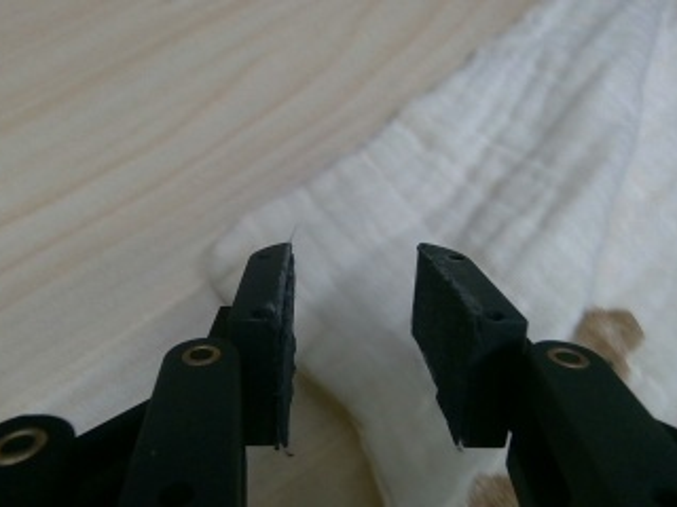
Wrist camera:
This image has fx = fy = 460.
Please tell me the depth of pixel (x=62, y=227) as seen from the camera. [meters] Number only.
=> 0.135
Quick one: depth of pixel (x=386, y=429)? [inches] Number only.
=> 4.7
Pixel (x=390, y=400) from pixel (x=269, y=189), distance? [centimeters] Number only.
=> 7.3
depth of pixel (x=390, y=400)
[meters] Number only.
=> 0.122
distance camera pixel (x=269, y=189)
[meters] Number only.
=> 0.146
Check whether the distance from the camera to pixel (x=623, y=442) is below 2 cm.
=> Nope.
